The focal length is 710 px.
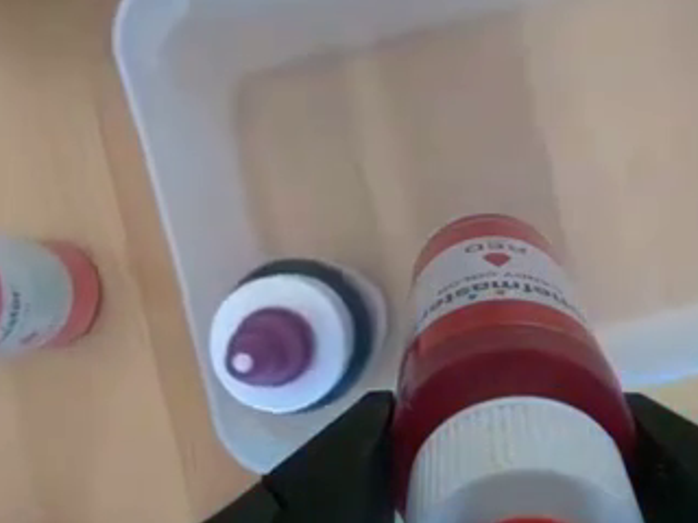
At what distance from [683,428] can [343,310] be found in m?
0.076

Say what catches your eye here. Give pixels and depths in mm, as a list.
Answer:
- small red bottle (502,386): 85 mm
- purple-capped bottle (273,343): 136 mm

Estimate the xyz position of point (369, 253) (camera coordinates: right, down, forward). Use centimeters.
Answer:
(0.8, -0.2, 23.5)

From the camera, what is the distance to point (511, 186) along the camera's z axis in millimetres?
231

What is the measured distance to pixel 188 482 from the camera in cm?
24.1

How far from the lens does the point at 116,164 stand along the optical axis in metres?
0.246

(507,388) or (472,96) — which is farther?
(472,96)

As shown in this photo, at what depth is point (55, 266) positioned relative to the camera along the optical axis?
0.724 ft

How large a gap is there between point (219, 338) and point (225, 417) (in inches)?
1.77

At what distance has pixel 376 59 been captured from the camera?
0.237 metres

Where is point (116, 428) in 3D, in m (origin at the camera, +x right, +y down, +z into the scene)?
(-0.076, 0.056, 0.244)

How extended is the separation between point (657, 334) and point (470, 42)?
11.5 cm

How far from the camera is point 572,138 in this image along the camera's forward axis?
22.8cm

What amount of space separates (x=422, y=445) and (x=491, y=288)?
0.031 meters

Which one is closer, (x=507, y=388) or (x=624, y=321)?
(x=507, y=388)

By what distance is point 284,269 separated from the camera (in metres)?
0.164

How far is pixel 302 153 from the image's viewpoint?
23.9 centimetres
